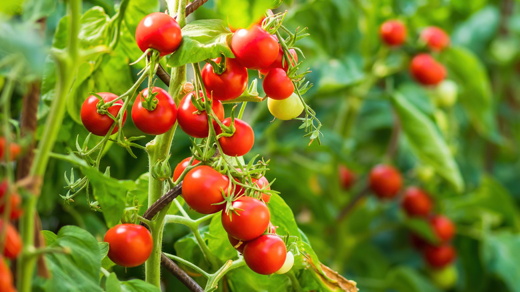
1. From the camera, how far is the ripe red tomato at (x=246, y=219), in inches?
20.7 inches
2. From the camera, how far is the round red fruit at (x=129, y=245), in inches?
21.2 inches
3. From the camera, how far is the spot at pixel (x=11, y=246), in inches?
17.2 inches
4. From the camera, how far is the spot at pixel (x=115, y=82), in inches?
24.9 inches
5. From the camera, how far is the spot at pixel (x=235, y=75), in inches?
21.1 inches
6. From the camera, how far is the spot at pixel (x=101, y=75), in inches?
24.8 inches
